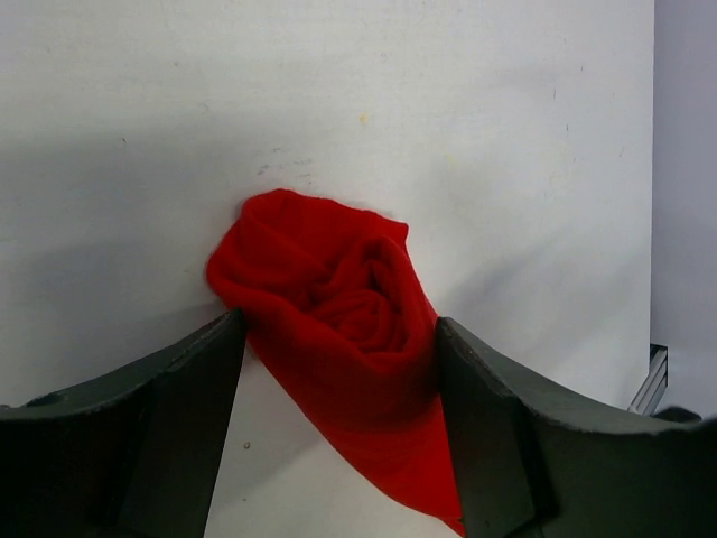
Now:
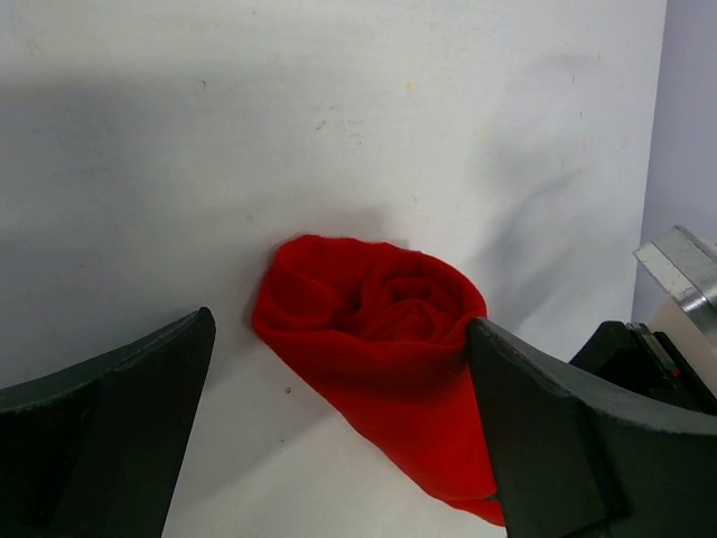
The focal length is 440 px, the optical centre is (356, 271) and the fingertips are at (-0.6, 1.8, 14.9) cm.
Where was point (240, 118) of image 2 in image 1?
[169, 171]
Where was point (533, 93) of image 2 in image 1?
[509, 112]
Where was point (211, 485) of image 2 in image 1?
out of view
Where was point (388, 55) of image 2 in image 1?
[336, 90]
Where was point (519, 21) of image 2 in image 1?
[484, 41]
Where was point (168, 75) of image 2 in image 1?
[83, 137]
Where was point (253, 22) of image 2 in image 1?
[176, 74]
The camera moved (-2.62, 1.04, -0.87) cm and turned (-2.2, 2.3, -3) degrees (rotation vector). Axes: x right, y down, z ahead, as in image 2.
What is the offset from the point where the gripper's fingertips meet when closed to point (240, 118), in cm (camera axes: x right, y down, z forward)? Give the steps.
Same point in image 1: (169, 171)
Lens distortion: small
Without the rotation = (169, 171) rotated by (2.2, -2.3, 3) degrees = (152, 141)
Parallax in x = 152 - 240 = -88 px
Pixels from centre = 152 - 356 = -204 px
Depth = (focal length * move right - pixels from centre * move ahead) / parallax = (440 * (-2.62) - (-204) * (-0.87)) / (-88) = (-1152.8 - 177.48) / (-88) = -1330.28 / (-88) = 15.1 cm
Right of the camera = (x - centre x) * depth / focal length = (240 - 356) * 15.1 / 440 = -4.0 cm
Down from the camera = (y - centre y) * depth / focal length = (118 - 271) * 15.1 / 440 = -5.3 cm
From the fingertips = (right, down, depth) - fingertips = (-4.0, -5.3, 15.1) - (-0.6, 1.8, 14.9) = (-3.4, -7.1, 0.2) cm
Between the fingers? no
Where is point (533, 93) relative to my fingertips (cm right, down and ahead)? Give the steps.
Same point in image 1: (509, 112)
Lens distortion: small
Without the rotation = (509, 112) rotated by (2.2, -2.3, 3) degrees = (500, 103)
Parallax in x = 500 - 533 = -33 px
Pixels from centre = 500 - 356 = 144 px
Depth = (focal length * move right - pixels from centre * move ahead) / parallax = (440 * (-2.62) - 144 * (-0.87)) / (-33) = (-1152.8 - (-125.28)) / (-33) = -1027.52 / (-33) = 31.1 cm
Right of the camera: about 12.7 cm
Down from the camera: about -12.8 cm
From the fingertips = (right, down, depth) - fingertips = (12.7, -12.8, 31.1) - (-0.6, 1.8, 14.9) = (13.3, -14.6, 16.2) cm
Between the fingers? no
